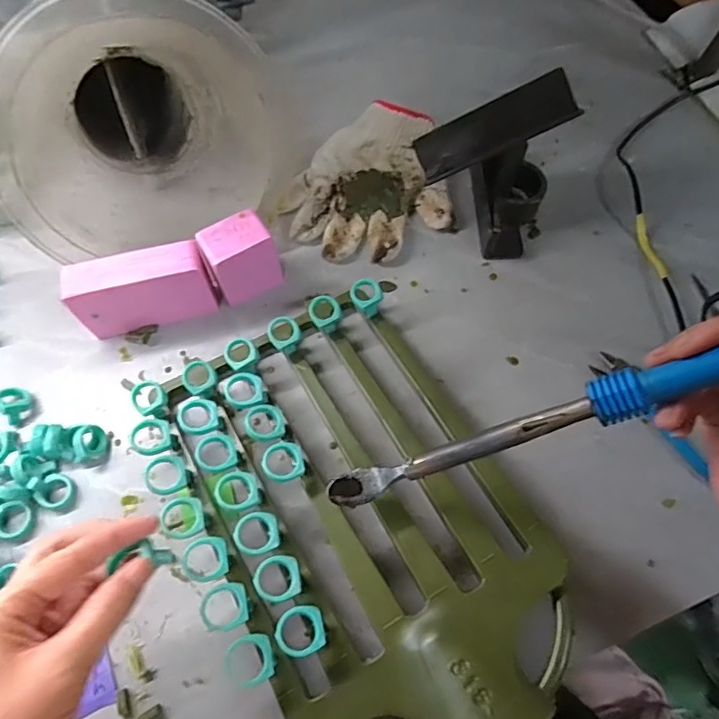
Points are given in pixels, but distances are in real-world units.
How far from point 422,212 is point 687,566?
371 millimetres

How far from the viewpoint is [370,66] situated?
681 mm

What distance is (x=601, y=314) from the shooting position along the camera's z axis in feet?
1.61

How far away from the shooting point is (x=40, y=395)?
457 mm

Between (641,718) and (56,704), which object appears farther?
(641,718)

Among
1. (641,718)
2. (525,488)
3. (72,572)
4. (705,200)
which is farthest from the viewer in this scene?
(705,200)

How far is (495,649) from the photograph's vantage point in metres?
0.33

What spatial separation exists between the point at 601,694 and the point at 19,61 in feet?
2.20

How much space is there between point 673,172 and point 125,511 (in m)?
0.69

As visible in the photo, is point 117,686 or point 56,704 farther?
point 117,686

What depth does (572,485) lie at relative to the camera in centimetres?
42.2

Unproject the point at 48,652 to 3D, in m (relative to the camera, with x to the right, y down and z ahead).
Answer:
(-0.143, 0.135, 0.250)

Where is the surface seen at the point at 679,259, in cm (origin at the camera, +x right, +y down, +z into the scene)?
(30.8, -9.6, 52.3)

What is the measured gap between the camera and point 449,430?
0.41 m

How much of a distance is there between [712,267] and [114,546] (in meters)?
0.55

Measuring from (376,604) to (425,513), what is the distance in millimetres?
81

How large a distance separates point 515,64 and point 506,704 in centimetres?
68.6

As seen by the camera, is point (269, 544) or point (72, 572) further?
point (269, 544)

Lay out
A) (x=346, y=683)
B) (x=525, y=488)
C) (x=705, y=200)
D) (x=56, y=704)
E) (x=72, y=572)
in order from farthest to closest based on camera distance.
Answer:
(x=705, y=200)
(x=525, y=488)
(x=346, y=683)
(x=72, y=572)
(x=56, y=704)

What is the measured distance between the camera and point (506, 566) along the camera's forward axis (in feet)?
1.16

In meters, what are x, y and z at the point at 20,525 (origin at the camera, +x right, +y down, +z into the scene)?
(-0.251, 0.123, 0.404)

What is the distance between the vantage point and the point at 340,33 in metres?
0.70

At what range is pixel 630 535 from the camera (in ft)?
1.33
